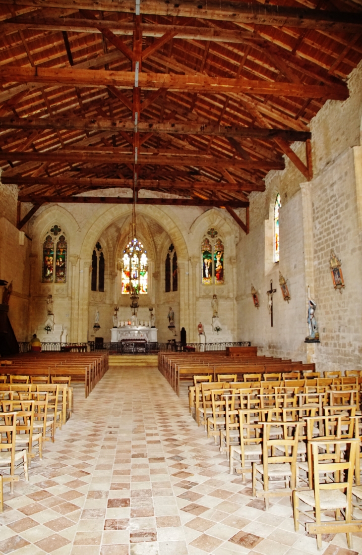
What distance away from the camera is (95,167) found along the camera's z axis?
19703 mm

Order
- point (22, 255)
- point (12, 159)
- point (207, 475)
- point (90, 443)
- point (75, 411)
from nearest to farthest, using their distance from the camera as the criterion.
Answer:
point (207, 475) < point (90, 443) < point (75, 411) < point (12, 159) < point (22, 255)

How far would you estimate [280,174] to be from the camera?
1556cm

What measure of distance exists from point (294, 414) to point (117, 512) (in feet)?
7.94

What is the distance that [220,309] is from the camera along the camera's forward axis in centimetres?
2359

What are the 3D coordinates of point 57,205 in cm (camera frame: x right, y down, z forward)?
(-715, -416, 2352)

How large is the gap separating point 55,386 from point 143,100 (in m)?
12.3

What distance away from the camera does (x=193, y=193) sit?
22.9 meters

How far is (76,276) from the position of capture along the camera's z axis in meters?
23.5

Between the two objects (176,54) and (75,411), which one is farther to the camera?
(176,54)

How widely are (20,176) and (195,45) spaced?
368 inches

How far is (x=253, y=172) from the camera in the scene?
58.4ft

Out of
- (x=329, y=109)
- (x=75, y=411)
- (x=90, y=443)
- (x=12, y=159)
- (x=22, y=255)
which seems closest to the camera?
(x=90, y=443)

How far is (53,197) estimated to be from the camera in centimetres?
2061

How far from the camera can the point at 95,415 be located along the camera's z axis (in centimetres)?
836

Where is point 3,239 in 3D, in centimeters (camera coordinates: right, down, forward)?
(-770, -167, 1761)

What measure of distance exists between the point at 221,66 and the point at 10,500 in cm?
1175

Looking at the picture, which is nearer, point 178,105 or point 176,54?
point 176,54

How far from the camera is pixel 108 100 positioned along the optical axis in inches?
595

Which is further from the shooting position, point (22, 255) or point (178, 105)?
point (22, 255)

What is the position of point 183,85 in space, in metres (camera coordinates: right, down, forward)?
(0.05, -4.70, 9.94)

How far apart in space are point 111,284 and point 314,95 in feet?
65.2

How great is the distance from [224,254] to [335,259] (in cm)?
1388
